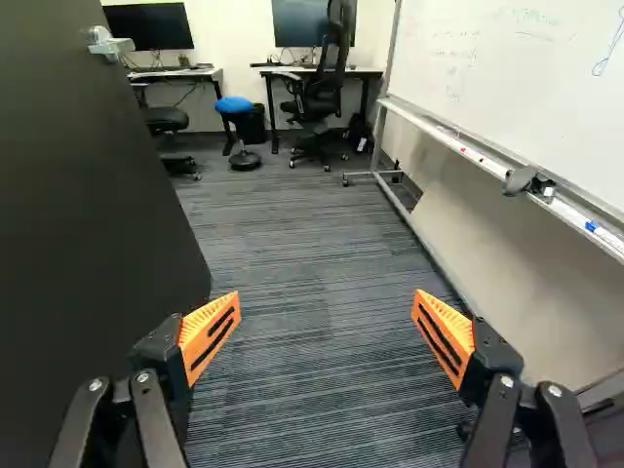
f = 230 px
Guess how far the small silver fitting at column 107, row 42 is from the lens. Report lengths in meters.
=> Approximately 0.538 m.
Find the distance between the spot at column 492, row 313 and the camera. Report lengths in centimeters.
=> About 105.1 cm from the camera.
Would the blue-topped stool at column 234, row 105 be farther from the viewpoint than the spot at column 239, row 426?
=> Yes
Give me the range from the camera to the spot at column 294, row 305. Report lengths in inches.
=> About 46.5 in.
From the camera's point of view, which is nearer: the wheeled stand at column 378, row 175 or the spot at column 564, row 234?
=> The spot at column 564, row 234, it seems.
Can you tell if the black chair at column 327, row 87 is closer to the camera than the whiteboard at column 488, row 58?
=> No
